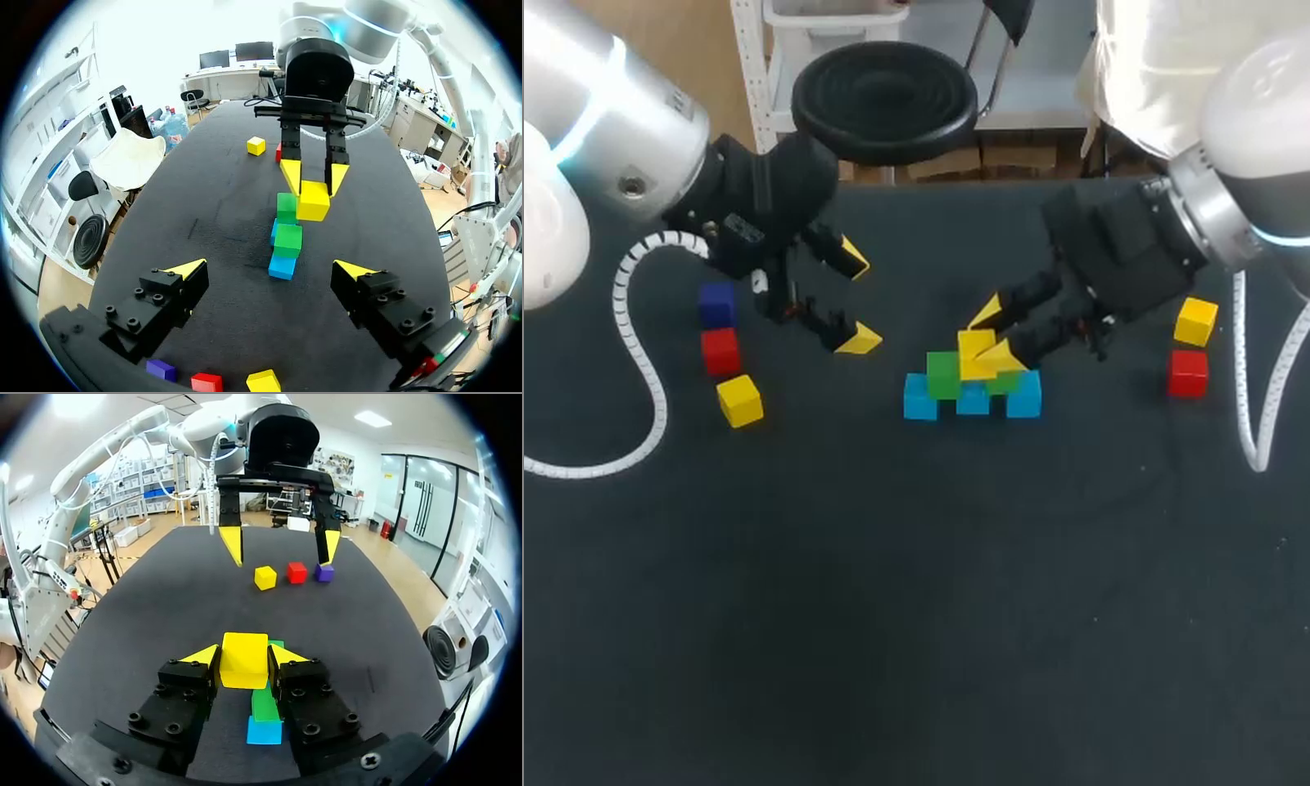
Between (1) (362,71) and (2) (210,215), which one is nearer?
(2) (210,215)

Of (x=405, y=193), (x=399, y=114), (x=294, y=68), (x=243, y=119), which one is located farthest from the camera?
(x=399, y=114)

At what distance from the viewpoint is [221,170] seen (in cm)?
35.8

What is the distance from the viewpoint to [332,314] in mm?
179

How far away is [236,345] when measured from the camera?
154 millimetres

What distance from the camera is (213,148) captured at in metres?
0.417

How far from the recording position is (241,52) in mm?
2044

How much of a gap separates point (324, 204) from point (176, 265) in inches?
8.94

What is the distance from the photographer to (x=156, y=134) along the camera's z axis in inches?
60.79

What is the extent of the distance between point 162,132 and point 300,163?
2.025 metres

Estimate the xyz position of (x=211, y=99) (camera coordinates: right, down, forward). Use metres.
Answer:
(-1.174, -2.027, 2.903)

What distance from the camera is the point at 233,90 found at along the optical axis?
2733mm

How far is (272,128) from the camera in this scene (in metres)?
0.479

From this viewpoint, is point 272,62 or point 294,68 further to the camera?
point 272,62

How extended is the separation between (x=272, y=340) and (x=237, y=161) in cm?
34.7

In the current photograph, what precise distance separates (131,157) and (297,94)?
1.368 meters

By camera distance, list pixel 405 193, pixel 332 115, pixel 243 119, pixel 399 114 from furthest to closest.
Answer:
1. pixel 399 114
2. pixel 243 119
3. pixel 405 193
4. pixel 332 115

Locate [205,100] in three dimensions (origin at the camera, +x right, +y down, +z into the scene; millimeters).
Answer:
(-832, -1288, 1864)

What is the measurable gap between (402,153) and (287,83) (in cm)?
202.3

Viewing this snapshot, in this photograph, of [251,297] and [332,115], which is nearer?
[332,115]

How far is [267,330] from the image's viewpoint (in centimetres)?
17.0

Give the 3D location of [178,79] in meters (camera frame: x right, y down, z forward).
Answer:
(-1.466, -1.938, 1.983)

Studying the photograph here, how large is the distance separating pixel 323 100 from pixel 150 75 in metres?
2.627
